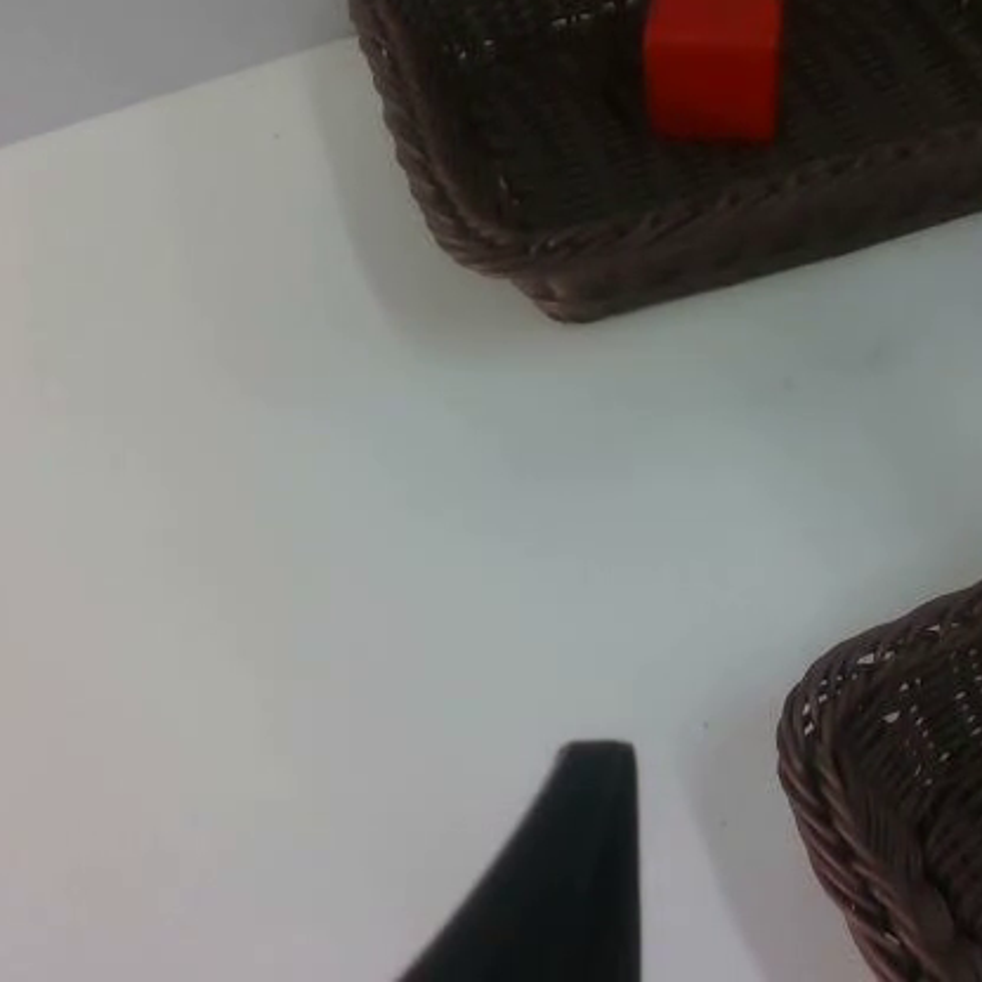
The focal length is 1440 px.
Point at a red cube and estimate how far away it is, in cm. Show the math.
Location: (711, 46)
Edges: (642, 46), (777, 52)
Apparent span = √((777 − 642)² + (52 − 46)²) = 135 px
True span ≈ 5.0 cm
Depth = focal length × true span / apparent span = 1440 × 5.0 / 135 = 53.3 cm
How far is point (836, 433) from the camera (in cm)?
52.5
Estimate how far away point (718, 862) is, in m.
0.439
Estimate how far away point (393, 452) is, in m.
0.525
